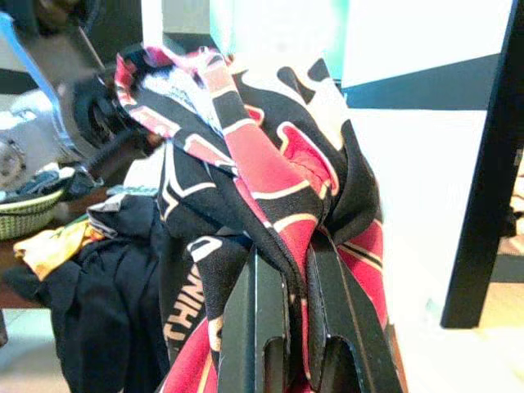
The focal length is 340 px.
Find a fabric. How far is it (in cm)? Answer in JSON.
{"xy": [275, 173], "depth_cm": 8.9}
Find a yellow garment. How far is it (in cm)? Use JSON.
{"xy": [44, 251], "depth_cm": 60.4}
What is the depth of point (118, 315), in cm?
55.2
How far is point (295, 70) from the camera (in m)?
0.13
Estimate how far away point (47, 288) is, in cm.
54.9
